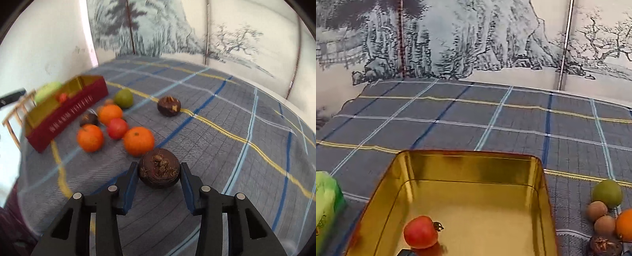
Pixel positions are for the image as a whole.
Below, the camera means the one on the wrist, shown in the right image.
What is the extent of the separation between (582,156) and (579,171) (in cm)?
4.4

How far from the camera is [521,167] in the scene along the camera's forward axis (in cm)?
30.1

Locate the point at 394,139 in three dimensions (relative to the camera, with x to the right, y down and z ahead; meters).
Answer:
(-0.139, 0.015, 0.432)

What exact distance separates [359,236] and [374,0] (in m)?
0.72

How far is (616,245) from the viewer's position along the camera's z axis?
0.20 m

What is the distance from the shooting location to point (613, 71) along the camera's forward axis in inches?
27.85

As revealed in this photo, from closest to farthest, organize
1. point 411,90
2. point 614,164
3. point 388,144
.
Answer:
point 614,164, point 388,144, point 411,90

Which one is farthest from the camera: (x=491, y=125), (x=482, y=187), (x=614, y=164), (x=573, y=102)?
(x=573, y=102)

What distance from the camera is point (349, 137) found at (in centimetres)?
44.9

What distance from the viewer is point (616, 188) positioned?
26.4 centimetres

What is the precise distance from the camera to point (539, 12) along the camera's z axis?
678mm

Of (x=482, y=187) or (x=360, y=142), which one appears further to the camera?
(x=360, y=142)

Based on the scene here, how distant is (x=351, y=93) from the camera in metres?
0.84

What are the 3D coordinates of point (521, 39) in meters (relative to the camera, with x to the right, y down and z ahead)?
(0.130, -0.269, 0.723)

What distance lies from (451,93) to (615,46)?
0.51 metres

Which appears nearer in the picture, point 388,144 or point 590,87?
point 388,144

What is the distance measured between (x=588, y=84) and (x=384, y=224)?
0.72 meters

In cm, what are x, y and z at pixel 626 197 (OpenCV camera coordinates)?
(20.4, 8.8, 29.0)

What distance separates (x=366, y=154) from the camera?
1.296 feet

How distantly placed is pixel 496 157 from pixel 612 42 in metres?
0.61

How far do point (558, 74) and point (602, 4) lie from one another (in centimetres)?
27.0

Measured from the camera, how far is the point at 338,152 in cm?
40.8
